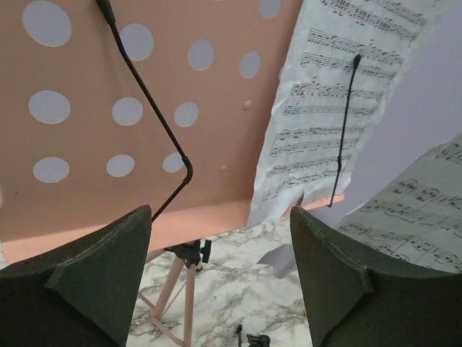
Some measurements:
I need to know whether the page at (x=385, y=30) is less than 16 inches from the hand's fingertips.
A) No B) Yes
B
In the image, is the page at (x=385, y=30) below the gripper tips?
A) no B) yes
A
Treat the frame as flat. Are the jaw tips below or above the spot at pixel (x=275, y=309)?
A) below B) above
B
